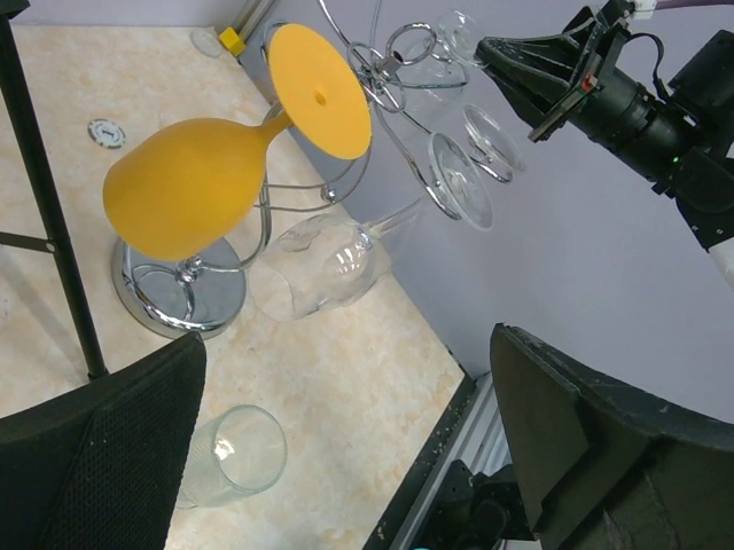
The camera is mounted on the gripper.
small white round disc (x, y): <107, 134>
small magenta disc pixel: No small magenta disc visible
